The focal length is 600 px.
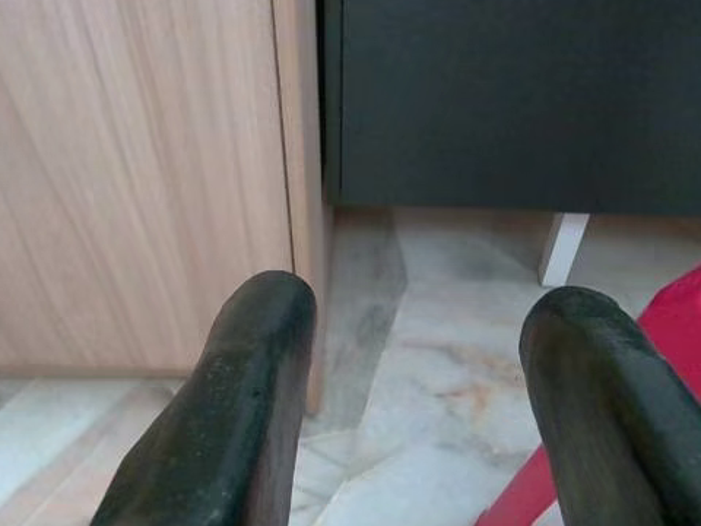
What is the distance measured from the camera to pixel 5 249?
59.5 cm

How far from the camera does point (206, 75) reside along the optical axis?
0.464 metres

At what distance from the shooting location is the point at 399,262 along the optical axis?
40.21 inches

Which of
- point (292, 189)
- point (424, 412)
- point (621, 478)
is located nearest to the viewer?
point (621, 478)

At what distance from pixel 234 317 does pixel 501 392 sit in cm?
78.2

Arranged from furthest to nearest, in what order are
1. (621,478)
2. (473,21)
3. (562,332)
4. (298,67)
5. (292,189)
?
(473,21), (292,189), (298,67), (562,332), (621,478)

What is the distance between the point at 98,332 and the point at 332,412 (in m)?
0.306

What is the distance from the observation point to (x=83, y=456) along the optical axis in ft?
2.422

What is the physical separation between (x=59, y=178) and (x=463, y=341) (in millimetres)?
583

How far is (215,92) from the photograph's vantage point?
47.4 centimetres

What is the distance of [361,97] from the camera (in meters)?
0.654

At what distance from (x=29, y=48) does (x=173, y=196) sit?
15.3 centimetres

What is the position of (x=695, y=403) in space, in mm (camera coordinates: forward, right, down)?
(66, 40, 16)

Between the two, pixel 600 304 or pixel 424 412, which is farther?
pixel 424 412

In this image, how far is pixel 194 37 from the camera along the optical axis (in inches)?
17.55

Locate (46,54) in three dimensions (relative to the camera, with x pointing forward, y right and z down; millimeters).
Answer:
(460, -226, -154)

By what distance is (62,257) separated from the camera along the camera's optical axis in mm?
602

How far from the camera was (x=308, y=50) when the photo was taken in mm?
541

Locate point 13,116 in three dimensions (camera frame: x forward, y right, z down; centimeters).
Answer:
(49.5, -27.0, -11.7)

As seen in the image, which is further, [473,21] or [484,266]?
[484,266]

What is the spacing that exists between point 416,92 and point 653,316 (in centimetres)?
37.8

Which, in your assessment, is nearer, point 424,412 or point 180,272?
point 180,272

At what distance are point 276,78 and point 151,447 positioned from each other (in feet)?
1.428
